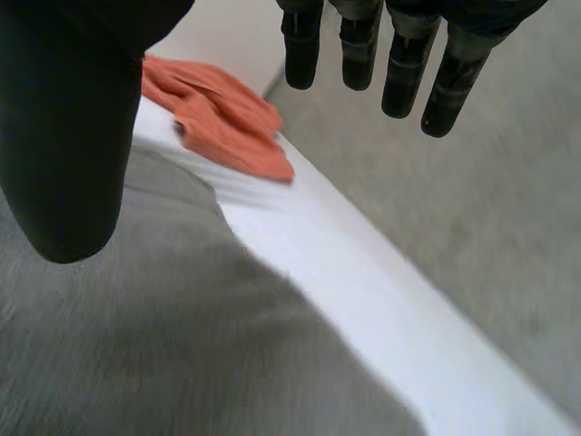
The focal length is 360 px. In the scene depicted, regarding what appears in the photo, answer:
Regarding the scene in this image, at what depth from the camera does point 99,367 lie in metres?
0.173

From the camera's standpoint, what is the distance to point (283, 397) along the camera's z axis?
0.746 ft

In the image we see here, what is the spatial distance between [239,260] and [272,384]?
0.376 ft

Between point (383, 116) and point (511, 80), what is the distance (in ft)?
0.774

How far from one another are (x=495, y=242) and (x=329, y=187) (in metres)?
0.331

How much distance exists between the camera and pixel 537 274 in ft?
1.861

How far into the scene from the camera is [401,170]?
0.723 meters

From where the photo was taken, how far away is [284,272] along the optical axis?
1.154ft

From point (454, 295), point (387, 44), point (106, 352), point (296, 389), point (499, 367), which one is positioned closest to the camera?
point (106, 352)

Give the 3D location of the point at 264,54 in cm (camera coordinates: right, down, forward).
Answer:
(-5.6, -39.5, 88.0)

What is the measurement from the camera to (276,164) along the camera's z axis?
576 millimetres

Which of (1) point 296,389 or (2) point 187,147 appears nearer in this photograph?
(1) point 296,389

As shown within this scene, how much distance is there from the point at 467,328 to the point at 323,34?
0.723m

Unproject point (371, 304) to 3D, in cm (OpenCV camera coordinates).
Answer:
(9.8, 10.4, 41.5)

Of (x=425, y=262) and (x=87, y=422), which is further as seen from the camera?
(x=425, y=262)

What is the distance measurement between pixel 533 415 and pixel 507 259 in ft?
0.774

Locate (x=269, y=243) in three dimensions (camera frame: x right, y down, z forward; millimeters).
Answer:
(-19, 31, 380)

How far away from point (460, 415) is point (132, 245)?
13.24 inches

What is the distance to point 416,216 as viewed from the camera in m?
0.697

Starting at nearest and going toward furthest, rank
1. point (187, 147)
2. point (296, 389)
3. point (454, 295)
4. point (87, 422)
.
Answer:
1. point (87, 422)
2. point (296, 389)
3. point (187, 147)
4. point (454, 295)

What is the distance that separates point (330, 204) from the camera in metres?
0.657

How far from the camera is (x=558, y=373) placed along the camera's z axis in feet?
1.772

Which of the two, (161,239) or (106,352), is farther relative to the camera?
(161,239)
